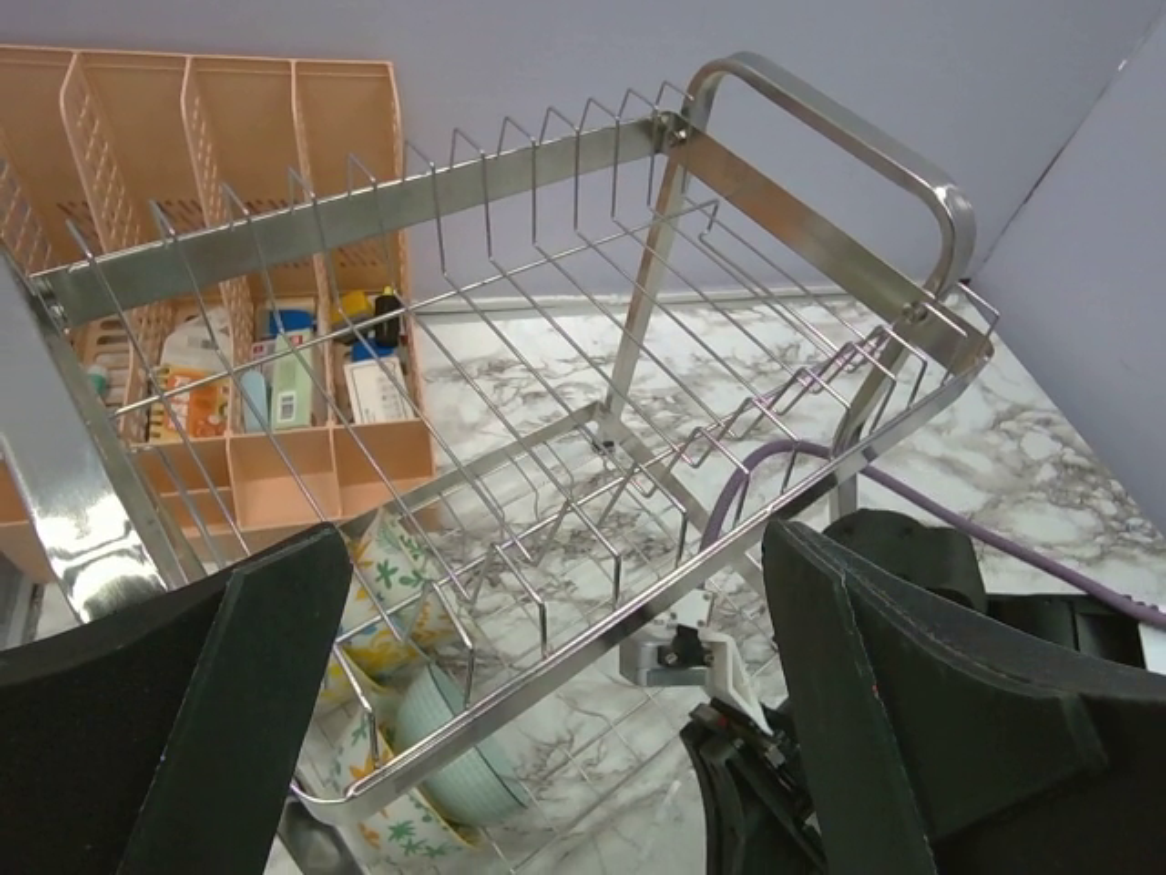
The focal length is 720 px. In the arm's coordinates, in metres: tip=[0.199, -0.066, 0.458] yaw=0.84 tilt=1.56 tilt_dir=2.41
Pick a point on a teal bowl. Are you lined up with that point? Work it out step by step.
Teal bowl: pixel (476, 792)
Going straight down, the gripper lands at: (521, 690)
Gap right in the picture: about -0.008 m
Gap up in the picture: about 0.030 m (measured parallel to the ground, though from here the point appears below the landing spot)
Picture right, in the arm's axes = (cos(yaw), sin(yaw)) = (cos(0.84), sin(0.84)) = (0.667, 0.745)
Picture up, in the arm's axes = (-sin(yaw), cos(yaw)) = (-0.745, 0.667)
Move = gap right * picture right + gap up * picture up = -0.008 * (0.667, 0.745) + 0.030 * (-0.745, 0.667) = (-0.028, 0.014) m
Target = tip + move = (0.199, -0.066) + (-0.028, 0.014) = (0.171, -0.052) m
Length of the move = sqrt((-0.028)^2 + 0.014^2) = 0.031 m
Lined up (within 0.02 m)? 0.031 >= 0.02, so no
